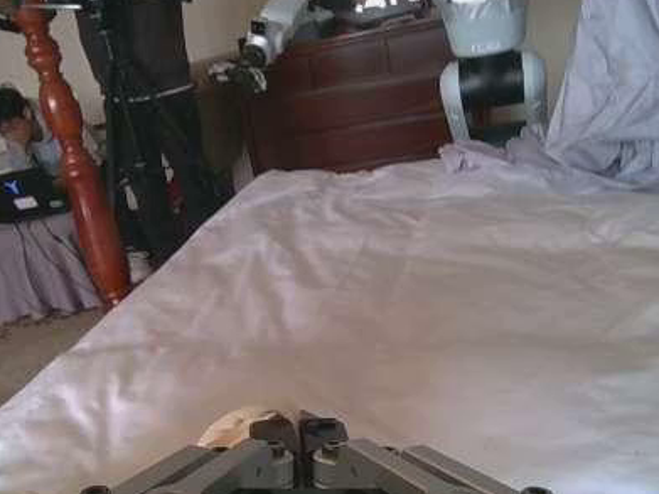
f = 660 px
- what depth is the spot at pixel <157, 81> at
- 7.3 ft
- What's the distance between the spot at pixel <167, 139> and the spot at pixel <289, 255>?
- 4.1 ft
- which of the spot at pixel <590, 152> and the spot at pixel <125, 398> does the camera see from farther away
- the spot at pixel <590, 152>
- Which is farther out, the spot at pixel <476, 42> or the spot at pixel <289, 255>?
- the spot at pixel <476, 42>
- In terms of distance to the camera, which is greater: the spot at pixel <457, 245> or the spot at pixel <167, 139>?
- the spot at pixel <167, 139>
- Find the distance between the spot at pixel <457, 245> and the spot at pixel <476, 42>.
- 2.8 ft
- Quick check: how far is the spot at pixel <125, 398> from the spot at pixel <590, 152>?
- 3.1 ft
